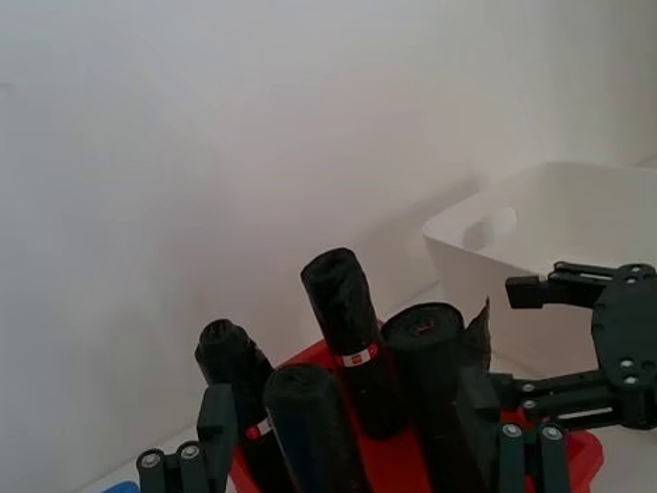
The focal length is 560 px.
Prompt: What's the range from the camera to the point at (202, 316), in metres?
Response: ~0.535 metres.

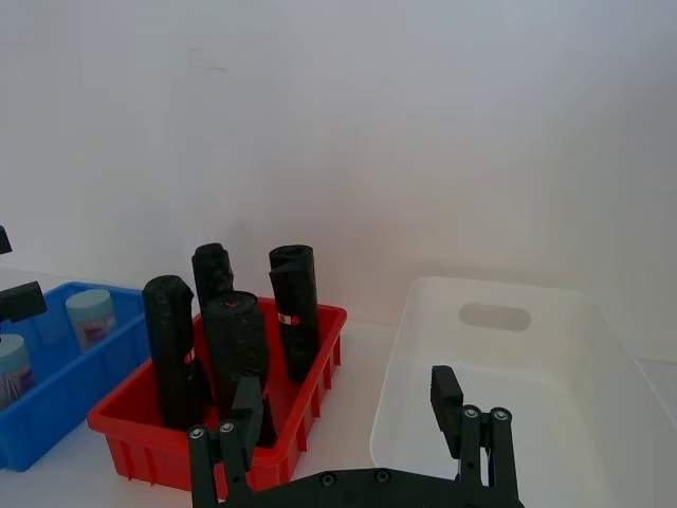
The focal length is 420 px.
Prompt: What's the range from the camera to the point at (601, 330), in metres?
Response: ~0.400 metres.

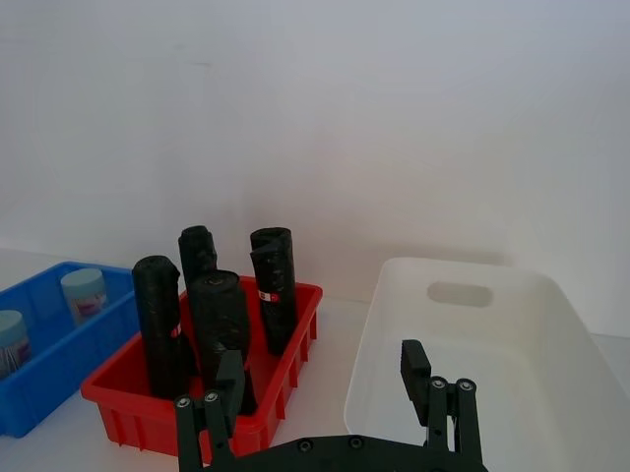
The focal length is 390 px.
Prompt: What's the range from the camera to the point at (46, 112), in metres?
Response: ~0.647 metres.

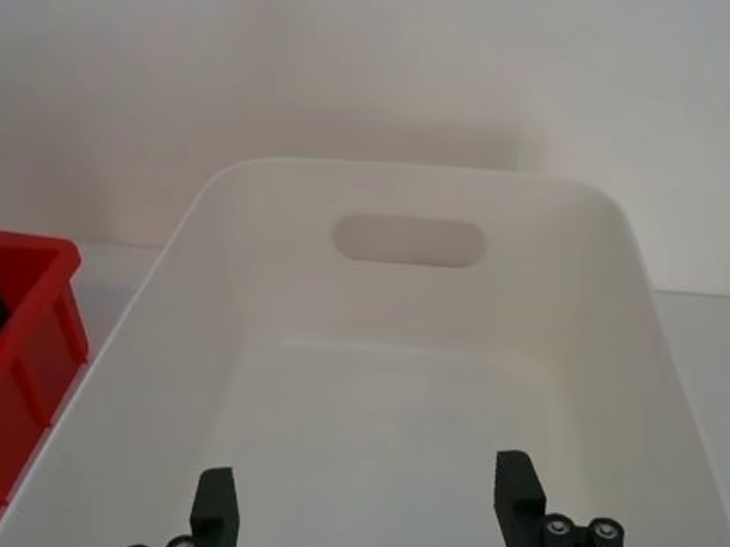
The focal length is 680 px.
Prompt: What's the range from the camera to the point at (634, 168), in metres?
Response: ~0.389 metres.

